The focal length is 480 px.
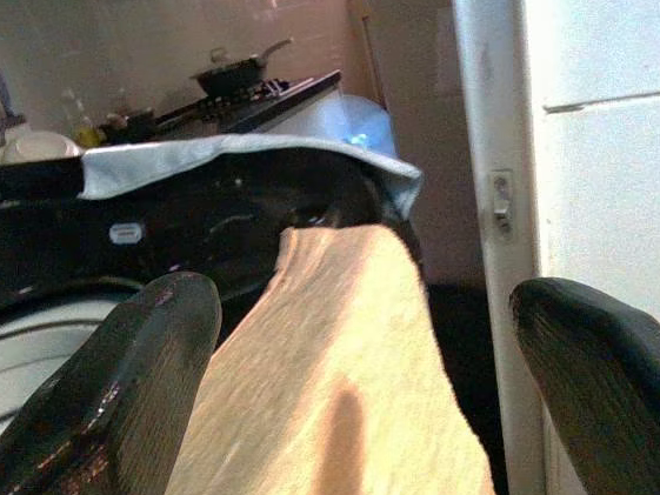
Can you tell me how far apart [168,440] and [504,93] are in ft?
1.06

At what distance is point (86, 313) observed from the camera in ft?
1.44

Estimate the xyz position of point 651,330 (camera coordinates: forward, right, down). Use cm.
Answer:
(6.8, 4.6, 1.2)

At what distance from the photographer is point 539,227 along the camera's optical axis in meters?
0.37

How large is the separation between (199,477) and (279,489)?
0.098ft

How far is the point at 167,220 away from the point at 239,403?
0.711ft

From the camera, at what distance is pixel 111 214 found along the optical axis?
383mm

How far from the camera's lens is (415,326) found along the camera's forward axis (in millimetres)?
261

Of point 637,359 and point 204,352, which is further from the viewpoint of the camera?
point 204,352

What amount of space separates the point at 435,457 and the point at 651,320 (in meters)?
0.19

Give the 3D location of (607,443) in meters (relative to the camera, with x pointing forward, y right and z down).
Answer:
(0.071, 0.042, 0.029)

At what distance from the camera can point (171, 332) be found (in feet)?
0.25

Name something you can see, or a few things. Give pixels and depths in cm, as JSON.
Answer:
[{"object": "cloth", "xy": [337, 378], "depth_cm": 17.8}]

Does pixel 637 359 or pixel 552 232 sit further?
pixel 552 232

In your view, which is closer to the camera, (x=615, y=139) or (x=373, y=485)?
(x=373, y=485)

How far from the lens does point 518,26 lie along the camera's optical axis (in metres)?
0.31

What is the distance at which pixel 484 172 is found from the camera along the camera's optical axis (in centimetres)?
36.0

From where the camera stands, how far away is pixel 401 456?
20.4 cm
